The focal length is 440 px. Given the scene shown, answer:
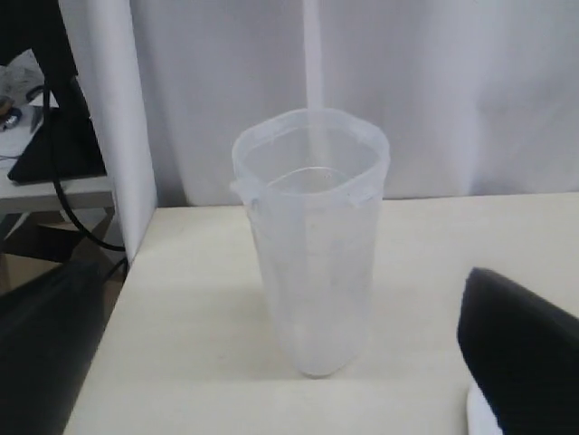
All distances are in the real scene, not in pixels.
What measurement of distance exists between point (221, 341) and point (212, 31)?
0.798ft

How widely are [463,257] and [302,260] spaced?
0.212 meters

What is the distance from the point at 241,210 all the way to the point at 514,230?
0.267 meters

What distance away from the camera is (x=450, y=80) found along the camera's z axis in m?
0.376

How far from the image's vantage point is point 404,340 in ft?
1.103

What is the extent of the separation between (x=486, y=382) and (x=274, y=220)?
0.145 meters

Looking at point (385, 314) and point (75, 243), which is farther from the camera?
point (75, 243)

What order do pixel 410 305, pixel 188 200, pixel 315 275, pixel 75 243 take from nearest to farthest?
pixel 315 275, pixel 410 305, pixel 188 200, pixel 75 243

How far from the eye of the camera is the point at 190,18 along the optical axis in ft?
1.142

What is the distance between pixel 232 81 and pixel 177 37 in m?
0.055

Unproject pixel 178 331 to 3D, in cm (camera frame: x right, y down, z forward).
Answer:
(-8.8, 10.8, 36.0)

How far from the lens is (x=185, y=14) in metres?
0.346

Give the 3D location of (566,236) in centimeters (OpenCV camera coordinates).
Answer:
(25.1, 3.6, 40.6)

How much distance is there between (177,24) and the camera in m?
0.352

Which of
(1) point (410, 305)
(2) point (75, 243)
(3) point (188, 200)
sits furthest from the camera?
(2) point (75, 243)

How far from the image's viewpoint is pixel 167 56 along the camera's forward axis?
37.4 centimetres

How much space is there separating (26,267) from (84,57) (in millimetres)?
1069

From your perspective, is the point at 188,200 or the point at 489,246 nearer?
the point at 489,246

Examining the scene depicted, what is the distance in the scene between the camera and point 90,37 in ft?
1.084

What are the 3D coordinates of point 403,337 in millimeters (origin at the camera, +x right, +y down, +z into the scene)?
(88, 106, 338)

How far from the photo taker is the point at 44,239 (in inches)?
54.00

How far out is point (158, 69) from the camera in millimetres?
383
